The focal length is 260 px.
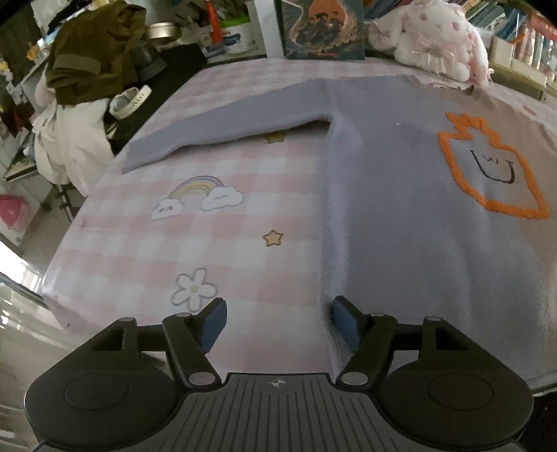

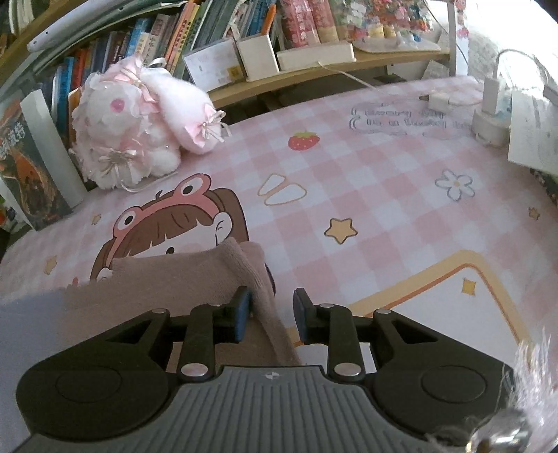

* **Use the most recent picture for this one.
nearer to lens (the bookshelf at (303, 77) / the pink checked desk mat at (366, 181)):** The pink checked desk mat.
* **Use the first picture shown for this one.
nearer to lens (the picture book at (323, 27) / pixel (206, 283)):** Pixel (206, 283).
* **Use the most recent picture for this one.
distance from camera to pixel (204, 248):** 22.8 cm.
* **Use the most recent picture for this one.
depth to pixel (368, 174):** 23.3 cm.
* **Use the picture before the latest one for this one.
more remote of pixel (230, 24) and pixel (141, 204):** Pixel (230, 24).
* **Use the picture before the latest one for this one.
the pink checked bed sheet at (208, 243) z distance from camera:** 22.2 cm.
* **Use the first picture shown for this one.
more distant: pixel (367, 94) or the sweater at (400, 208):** Pixel (367, 94).
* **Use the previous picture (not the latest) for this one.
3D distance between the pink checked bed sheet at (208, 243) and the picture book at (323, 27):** 46.9 cm.
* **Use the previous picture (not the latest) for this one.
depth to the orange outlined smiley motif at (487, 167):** 21.3 cm.
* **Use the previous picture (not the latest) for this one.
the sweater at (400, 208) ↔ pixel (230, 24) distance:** 60.8 cm.
